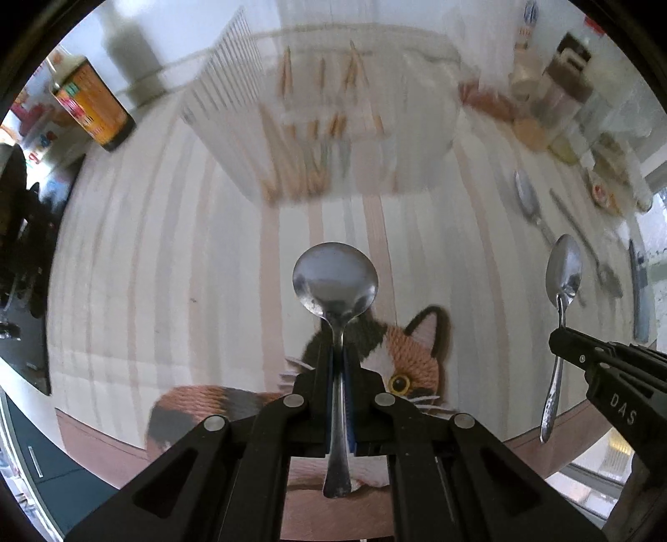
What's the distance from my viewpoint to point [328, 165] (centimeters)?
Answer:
Approximately 21.3 cm.
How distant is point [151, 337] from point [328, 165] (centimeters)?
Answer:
Approximately 23.0 cm.
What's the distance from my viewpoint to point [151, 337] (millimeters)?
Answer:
Approximately 190 mm.
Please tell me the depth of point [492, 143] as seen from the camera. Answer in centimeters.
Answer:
Approximately 21.4 cm.
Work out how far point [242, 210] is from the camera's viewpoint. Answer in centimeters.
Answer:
Approximately 20.8 cm.
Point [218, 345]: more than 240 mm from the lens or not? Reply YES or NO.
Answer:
NO.
